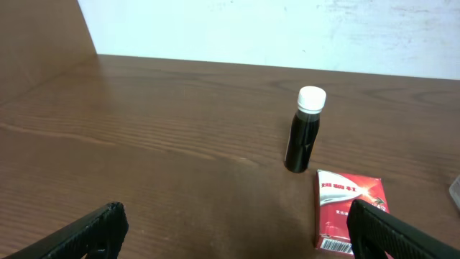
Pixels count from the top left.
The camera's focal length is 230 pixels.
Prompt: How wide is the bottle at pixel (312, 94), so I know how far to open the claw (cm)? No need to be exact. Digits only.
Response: 3

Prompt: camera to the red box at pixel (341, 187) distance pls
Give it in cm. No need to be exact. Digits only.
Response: 26

